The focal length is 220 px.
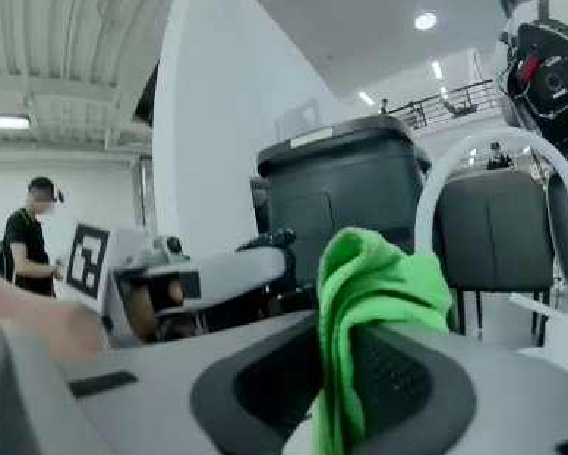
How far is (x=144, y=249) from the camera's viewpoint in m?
0.182

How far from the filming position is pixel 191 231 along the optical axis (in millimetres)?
558

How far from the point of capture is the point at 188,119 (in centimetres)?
56.6

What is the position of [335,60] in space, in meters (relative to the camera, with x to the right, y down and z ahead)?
(1.023, -3.918, 4.261)

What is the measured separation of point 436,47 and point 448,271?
558.7 centimetres

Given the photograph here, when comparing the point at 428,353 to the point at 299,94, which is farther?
the point at 299,94

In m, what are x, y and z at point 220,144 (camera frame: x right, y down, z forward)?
(-0.194, -0.239, 0.636)

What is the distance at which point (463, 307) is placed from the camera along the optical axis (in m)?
0.678

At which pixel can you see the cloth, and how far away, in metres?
[365, 300], 0.091 metres

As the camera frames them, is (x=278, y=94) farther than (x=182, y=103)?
Yes

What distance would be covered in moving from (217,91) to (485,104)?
5.383 meters

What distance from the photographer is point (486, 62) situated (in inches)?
111.54

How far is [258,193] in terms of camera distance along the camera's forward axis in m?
1.050

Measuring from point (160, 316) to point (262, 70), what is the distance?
8.263 feet

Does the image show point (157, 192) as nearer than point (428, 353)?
No

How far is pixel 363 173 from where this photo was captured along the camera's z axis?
0.551 m

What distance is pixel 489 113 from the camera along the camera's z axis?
9.429 ft

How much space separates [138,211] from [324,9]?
4.503 meters
